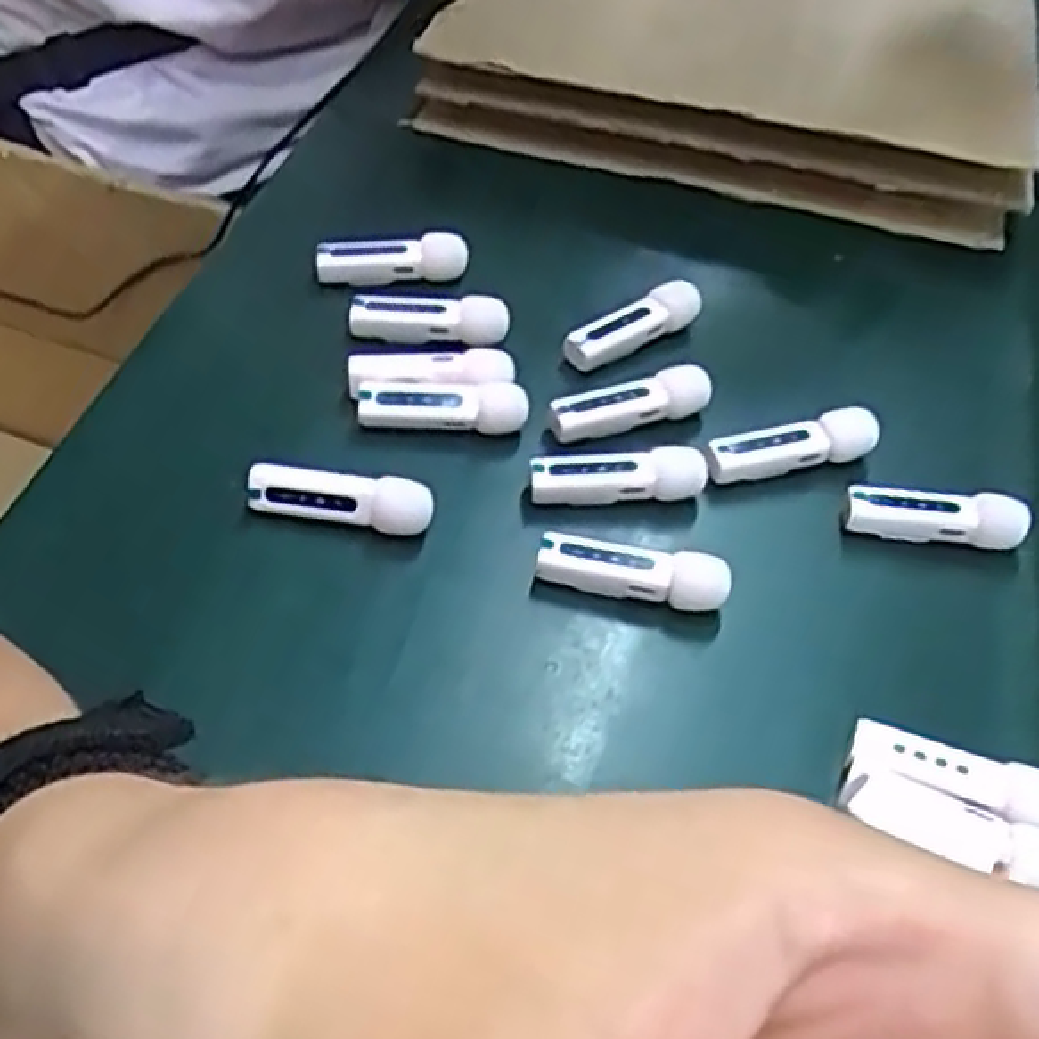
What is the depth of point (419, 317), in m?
0.439
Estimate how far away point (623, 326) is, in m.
0.445
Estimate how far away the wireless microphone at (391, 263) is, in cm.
47.2
